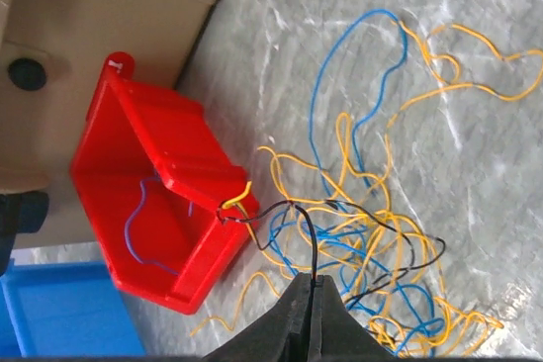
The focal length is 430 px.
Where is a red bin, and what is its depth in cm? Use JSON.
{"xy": [148, 148], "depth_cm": 30.7}
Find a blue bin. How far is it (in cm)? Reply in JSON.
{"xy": [52, 309], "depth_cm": 44.7}
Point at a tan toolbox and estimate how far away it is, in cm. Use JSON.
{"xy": [3, 133], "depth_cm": 33.7}
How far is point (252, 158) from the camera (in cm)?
35.6
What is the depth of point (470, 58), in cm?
23.9
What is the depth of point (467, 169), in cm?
24.2
